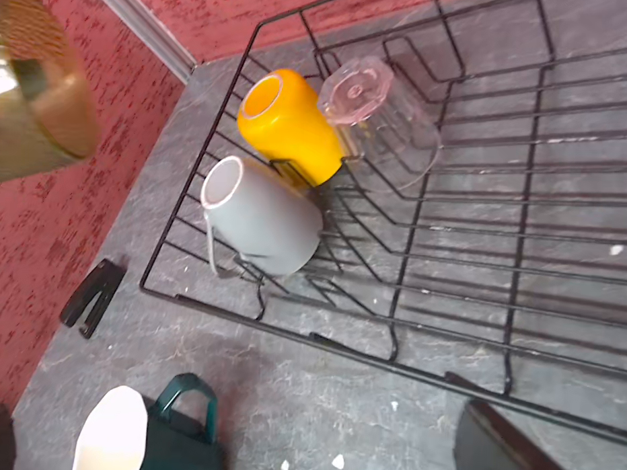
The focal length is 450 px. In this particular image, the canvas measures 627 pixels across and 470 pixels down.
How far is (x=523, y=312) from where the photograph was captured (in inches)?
14.35

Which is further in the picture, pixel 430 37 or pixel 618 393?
pixel 430 37

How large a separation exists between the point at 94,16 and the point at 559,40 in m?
0.69

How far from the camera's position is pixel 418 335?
394 millimetres

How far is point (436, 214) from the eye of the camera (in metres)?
0.43

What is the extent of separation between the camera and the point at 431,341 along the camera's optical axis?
388 millimetres

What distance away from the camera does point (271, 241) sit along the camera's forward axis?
1.347 feet

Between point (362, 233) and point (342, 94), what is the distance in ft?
0.44

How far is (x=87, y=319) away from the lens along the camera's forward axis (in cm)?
61.5

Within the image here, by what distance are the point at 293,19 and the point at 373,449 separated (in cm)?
56.3

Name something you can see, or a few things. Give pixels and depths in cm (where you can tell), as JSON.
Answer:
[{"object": "black wire dish rack", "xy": [603, 212]}, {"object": "amber-olive glass", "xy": [9, 92]}, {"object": "small black clip", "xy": [90, 298], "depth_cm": 61.0}, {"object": "grey mug", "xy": [261, 218], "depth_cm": 39.8}]

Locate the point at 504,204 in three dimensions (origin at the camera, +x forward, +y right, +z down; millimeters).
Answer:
(405, 150, -26)

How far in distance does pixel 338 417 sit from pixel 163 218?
38.8 centimetres

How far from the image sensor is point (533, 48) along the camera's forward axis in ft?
1.50

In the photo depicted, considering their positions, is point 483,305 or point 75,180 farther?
point 75,180

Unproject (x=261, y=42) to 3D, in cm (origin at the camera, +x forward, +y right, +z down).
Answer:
(75.4, -9.2, -31.3)

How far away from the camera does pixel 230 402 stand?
1.489 feet

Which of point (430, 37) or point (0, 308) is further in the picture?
point (0, 308)
